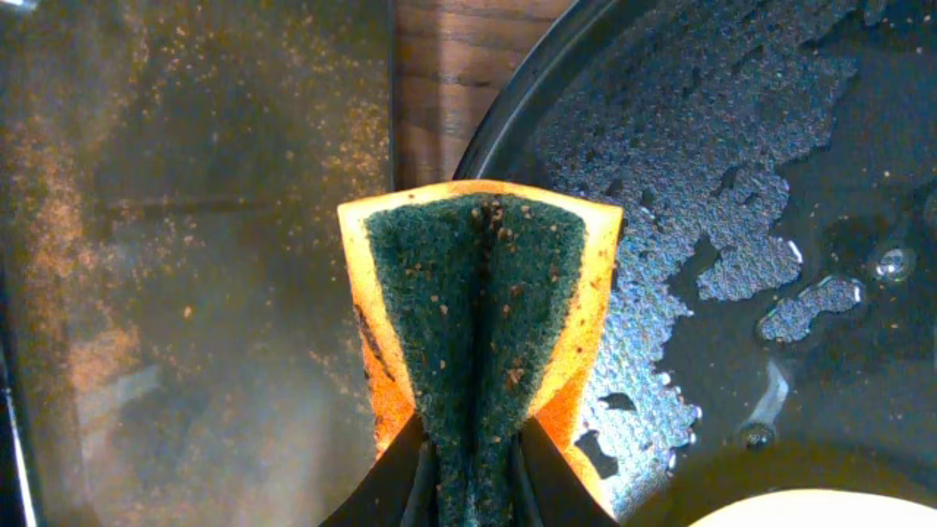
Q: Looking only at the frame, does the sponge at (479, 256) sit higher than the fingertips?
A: Yes
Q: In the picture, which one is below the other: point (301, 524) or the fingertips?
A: Point (301, 524)
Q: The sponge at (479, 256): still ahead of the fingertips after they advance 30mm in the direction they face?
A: No
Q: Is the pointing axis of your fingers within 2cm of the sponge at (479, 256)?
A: No
